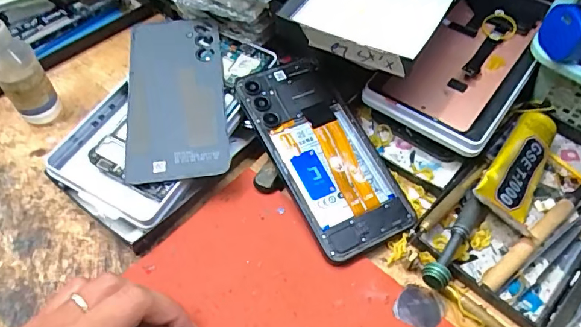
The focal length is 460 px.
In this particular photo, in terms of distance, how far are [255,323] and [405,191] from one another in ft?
0.49

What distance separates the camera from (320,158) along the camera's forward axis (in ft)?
1.16

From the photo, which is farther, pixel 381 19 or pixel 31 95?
pixel 381 19

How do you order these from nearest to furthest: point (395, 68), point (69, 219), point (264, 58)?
point (395, 68)
point (69, 219)
point (264, 58)

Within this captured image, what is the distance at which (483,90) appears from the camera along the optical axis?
0.36 metres

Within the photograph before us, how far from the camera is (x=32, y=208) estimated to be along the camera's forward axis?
13.90 inches

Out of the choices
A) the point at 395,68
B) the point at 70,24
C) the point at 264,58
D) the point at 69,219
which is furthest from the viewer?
the point at 70,24

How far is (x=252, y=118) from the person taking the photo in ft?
1.19

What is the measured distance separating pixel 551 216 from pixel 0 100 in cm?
45.3

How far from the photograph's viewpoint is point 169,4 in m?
0.47

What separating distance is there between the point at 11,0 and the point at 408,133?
379 mm

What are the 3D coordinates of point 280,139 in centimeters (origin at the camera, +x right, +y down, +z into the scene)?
(-0.8, -1.9, 35.6)

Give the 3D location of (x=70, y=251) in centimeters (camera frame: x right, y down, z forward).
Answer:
(-15.8, 6.3, 33.3)

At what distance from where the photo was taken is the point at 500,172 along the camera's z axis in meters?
0.34

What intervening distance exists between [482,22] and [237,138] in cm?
23.2

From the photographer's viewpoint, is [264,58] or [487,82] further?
[264,58]

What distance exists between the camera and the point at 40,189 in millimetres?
364

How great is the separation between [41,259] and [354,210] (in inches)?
8.88

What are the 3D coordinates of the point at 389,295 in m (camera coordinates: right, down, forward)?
(0.067, 0.089, 0.312)

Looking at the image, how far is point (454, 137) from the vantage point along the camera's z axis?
340 millimetres

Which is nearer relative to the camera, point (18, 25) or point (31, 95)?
point (31, 95)

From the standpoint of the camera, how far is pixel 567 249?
0.33 m

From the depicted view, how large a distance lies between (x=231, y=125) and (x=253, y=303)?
0.467 feet
